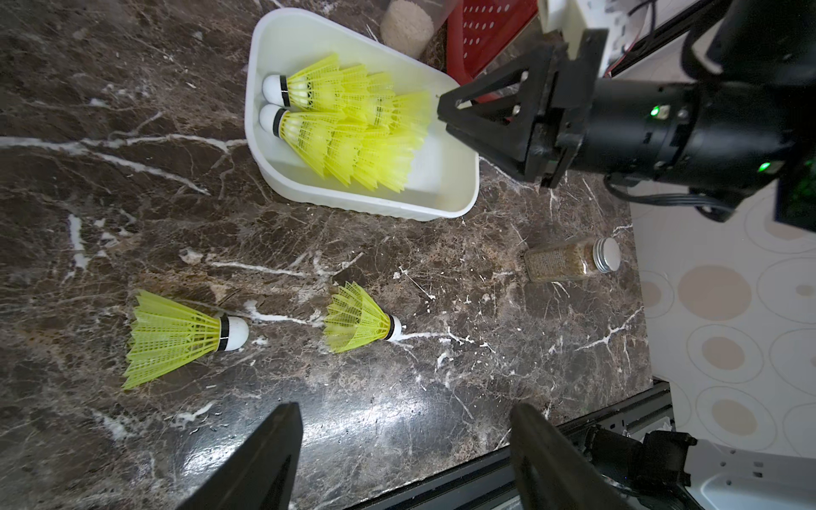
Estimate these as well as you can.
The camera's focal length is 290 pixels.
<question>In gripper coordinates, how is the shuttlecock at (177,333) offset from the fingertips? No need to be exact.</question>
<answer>It's 16 cm left, 5 cm down and 10 cm forward.</answer>
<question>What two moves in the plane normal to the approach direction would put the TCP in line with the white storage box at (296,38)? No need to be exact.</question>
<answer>I'd say 10 cm left and 14 cm up.</answer>
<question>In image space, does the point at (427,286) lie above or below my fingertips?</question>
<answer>The point at (427,286) appears above the fingertips in the photo.</answer>
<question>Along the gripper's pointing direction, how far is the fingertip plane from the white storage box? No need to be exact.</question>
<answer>Approx. 27 cm.</answer>
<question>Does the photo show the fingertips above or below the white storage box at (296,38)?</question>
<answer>The fingertips appear below the white storage box at (296,38) in the photo.</answer>
